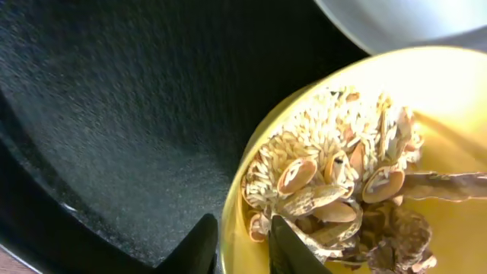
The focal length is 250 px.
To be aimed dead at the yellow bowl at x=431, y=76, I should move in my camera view up.
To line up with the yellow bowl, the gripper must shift right.
